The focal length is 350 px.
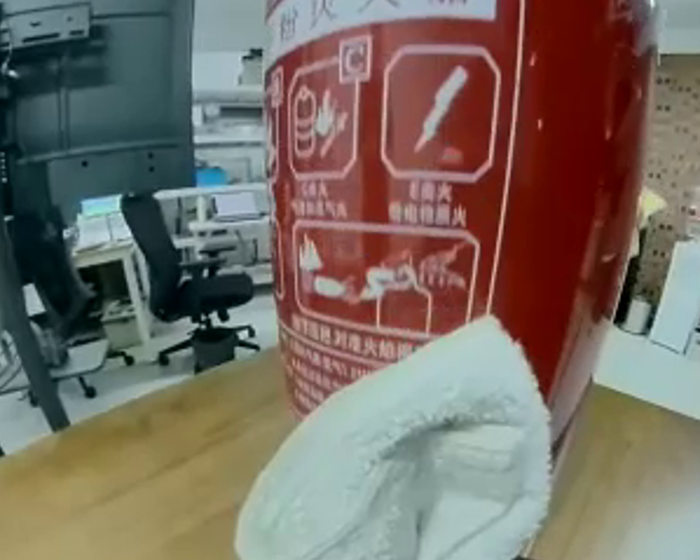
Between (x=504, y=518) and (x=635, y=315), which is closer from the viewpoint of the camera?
(x=504, y=518)

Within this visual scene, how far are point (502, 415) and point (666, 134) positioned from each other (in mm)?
3603

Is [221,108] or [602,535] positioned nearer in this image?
[602,535]

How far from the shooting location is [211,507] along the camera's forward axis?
23.7 centimetres

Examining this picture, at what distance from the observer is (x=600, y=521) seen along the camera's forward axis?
196 mm

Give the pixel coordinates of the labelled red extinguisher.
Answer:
(455, 90)

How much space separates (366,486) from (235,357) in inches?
75.01

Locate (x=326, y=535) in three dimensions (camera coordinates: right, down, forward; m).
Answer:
(-0.006, 0.047, 0.055)

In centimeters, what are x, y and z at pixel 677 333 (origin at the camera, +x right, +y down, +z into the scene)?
(251.3, 27.2, 205.2)

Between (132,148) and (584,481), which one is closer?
(584,481)

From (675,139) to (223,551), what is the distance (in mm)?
3663

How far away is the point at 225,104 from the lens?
316.7cm

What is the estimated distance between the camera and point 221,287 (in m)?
1.933

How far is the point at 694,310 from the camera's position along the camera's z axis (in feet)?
6.408

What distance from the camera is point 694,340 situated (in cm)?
197.0

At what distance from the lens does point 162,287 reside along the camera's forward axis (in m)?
1.803

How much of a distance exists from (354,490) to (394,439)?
14mm

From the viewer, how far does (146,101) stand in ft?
2.584

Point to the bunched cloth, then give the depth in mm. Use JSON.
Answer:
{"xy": [408, 502], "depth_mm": 65}
